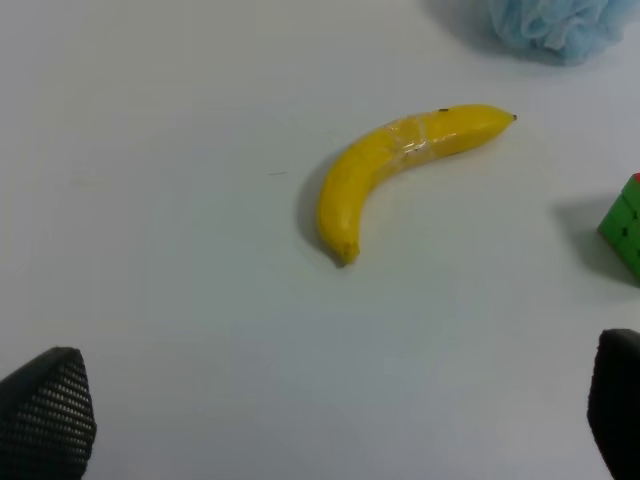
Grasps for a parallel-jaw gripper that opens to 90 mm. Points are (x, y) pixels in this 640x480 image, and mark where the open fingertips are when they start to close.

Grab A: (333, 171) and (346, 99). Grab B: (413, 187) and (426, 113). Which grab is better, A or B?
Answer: B

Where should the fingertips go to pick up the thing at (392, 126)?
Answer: [[391, 112], [403, 203]]

